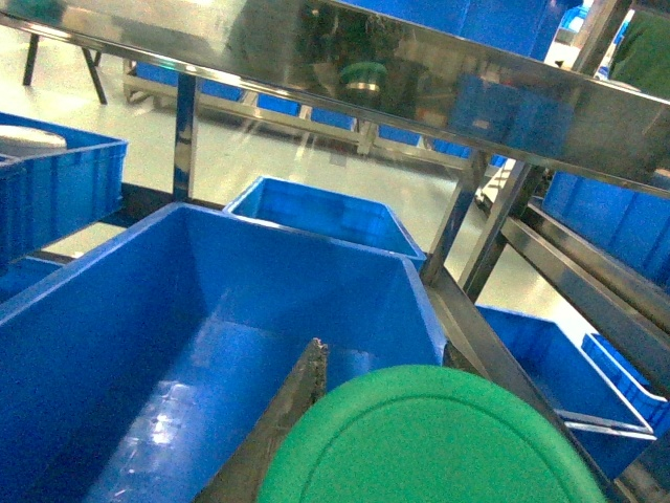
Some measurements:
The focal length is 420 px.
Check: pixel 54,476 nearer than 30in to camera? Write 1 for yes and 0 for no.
1
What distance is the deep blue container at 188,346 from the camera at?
22.8in.
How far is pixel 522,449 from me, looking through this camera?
2.6in.
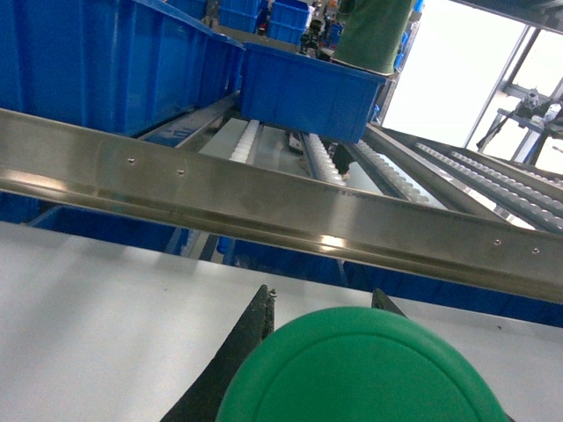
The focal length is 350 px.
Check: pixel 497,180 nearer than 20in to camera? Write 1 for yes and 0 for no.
0
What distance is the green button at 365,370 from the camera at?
2.9in.
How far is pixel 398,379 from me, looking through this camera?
2.7in.
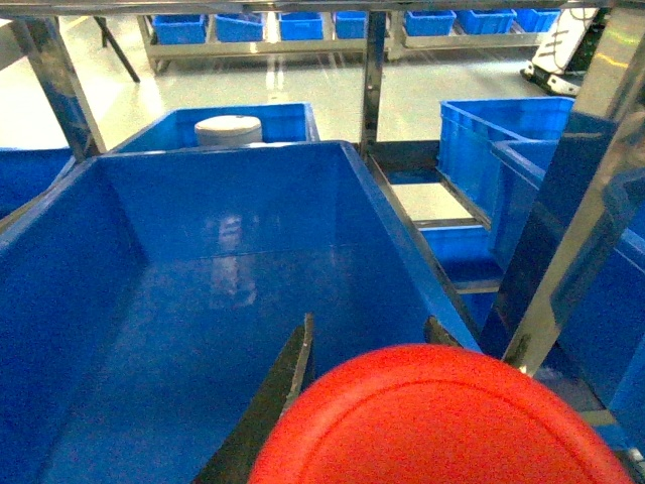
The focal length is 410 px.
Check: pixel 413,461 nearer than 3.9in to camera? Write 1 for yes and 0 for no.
1
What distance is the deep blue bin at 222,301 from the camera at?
21.5in.
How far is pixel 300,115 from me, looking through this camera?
37.8in.
